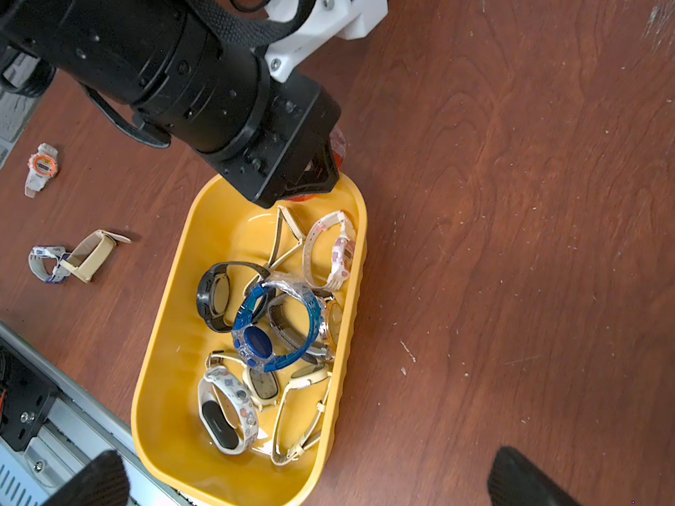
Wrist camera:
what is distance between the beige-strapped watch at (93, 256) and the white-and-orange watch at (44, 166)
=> About 18.8 centimetres
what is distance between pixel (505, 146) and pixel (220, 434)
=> About 33.6 centimetres
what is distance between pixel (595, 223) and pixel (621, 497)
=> About 17.7 centimetres
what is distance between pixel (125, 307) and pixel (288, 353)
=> About 20.0 centimetres
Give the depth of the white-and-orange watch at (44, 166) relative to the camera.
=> About 47.8 centimetres
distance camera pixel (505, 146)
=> About 34.1 centimetres
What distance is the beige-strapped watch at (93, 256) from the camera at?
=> About 39.6 centimetres
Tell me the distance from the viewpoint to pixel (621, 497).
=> About 24.8 centimetres
